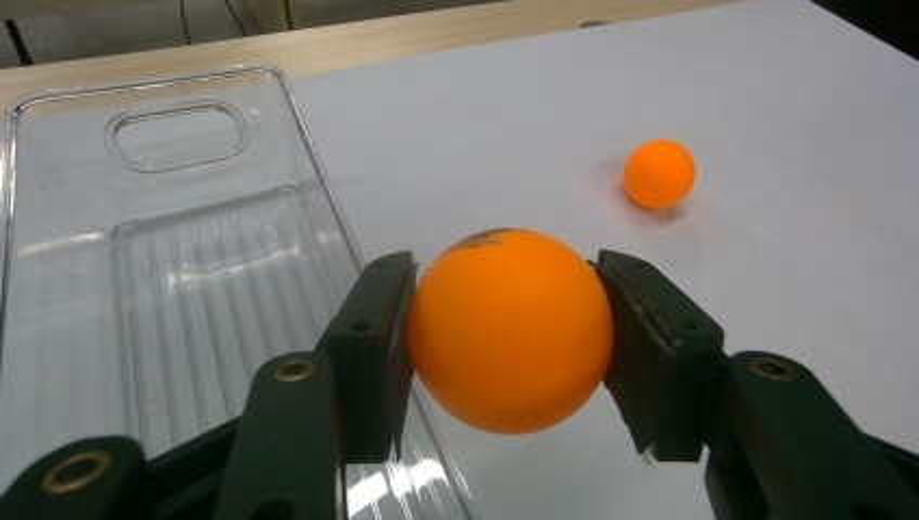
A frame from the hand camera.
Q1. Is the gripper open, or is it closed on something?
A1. The gripper is closed on an object held between its jaws.

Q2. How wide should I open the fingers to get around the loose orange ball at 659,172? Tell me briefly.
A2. The real width of the loose orange ball at 659,172 is roughly 0.038 meters.

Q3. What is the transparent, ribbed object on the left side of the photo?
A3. A clear plastic tray

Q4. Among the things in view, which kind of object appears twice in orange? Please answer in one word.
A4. Ball

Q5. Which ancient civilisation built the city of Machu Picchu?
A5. The Inca civilisation

